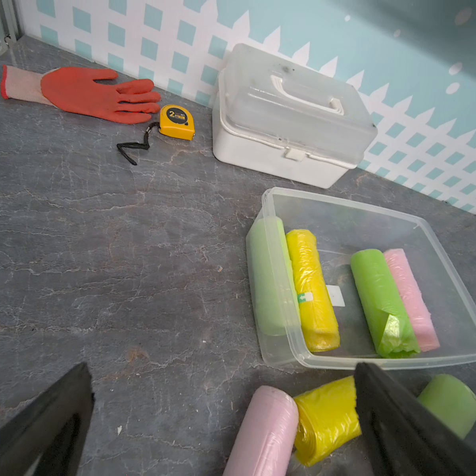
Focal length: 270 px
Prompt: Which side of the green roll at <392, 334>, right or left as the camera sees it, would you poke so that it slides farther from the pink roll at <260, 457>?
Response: left

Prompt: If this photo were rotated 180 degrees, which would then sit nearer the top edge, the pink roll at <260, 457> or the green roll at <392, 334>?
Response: the pink roll

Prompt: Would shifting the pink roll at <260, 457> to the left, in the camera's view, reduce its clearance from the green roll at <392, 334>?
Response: no

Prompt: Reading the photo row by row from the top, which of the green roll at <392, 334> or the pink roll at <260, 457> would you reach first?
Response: the green roll

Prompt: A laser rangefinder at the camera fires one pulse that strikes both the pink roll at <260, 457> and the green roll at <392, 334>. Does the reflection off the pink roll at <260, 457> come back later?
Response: no

